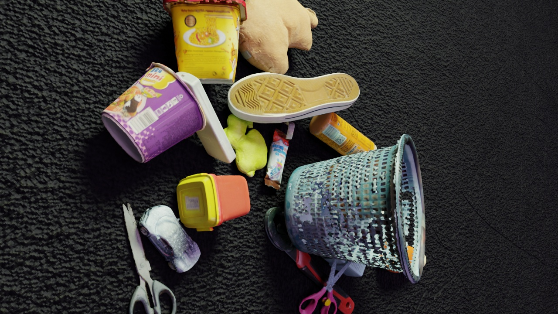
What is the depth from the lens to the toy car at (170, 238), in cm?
56.4
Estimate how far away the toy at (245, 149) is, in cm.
66.7
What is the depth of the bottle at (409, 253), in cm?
86.9
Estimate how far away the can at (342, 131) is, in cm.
79.4
